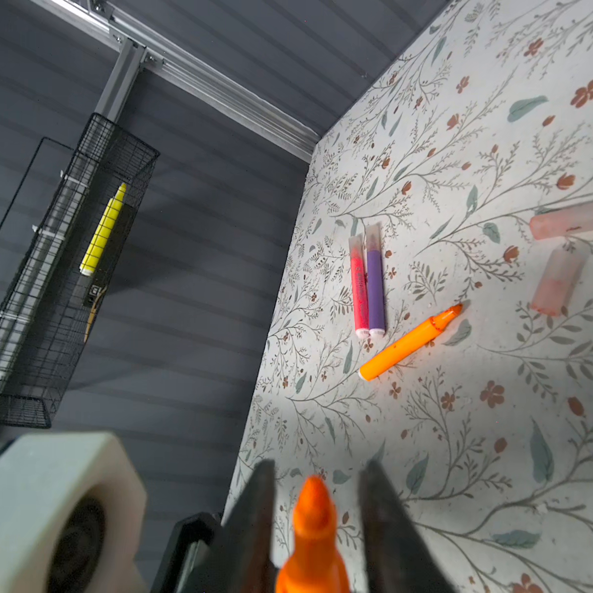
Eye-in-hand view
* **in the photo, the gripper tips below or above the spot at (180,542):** above
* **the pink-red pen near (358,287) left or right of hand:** right
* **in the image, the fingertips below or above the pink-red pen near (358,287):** below
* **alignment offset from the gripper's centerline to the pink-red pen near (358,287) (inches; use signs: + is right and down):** (2, 3)
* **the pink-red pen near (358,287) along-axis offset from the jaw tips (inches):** 11
